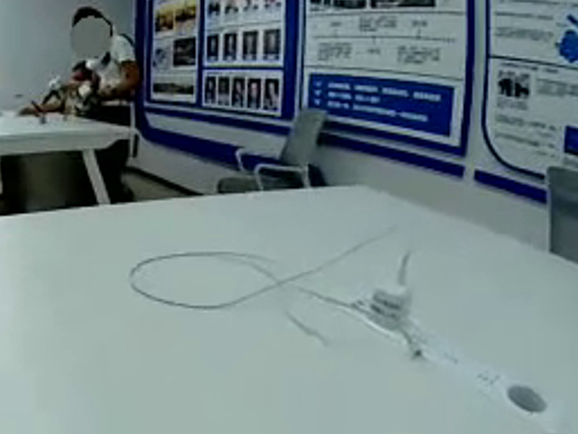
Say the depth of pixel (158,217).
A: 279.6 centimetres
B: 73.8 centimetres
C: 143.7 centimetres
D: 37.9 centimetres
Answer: B
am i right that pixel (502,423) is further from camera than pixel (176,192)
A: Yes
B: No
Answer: B
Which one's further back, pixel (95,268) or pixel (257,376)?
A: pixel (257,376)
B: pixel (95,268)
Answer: B
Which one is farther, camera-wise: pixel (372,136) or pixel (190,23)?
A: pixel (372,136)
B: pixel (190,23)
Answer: B
